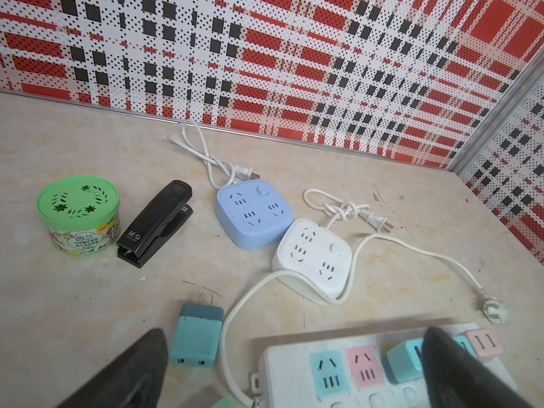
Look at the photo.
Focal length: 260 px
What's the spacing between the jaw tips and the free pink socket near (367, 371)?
220 millimeters

